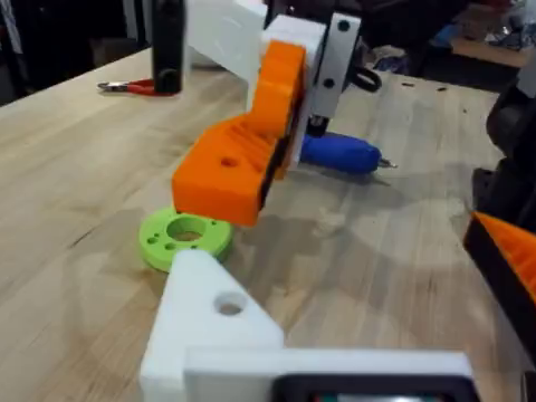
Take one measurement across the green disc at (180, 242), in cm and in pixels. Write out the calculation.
Real size: about 8.5 cm
Opposite edges: (140, 232), (225, 254)
Size in pixels = sqrt((225 - 140)^2 + (254 - 232)^2) = 88 px
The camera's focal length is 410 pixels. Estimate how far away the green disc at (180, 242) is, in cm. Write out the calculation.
Distance from the camera = focal length * real size / size in pixels = 410 * 8.5 / 88 = 39.6 cm
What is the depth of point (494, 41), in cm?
160.3
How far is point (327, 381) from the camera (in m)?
0.12
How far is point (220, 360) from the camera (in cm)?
12.3
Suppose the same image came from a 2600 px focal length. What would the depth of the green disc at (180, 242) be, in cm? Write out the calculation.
Distance from the camera = focal length * real size / size in pixels = 2600 * 8.5 / 88 = 251.1 cm
